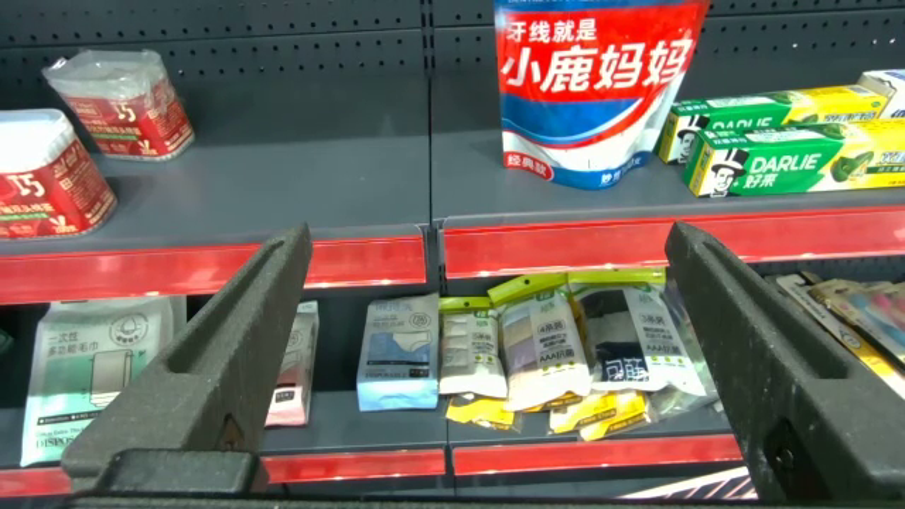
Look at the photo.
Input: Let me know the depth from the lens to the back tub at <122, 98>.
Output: About 40.9 centimeters.
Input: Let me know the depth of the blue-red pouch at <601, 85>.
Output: About 34.0 centimeters.
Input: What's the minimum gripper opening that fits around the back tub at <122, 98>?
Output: About 9.1 centimeters.
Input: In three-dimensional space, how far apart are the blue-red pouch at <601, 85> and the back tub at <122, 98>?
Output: About 39.7 centimeters.
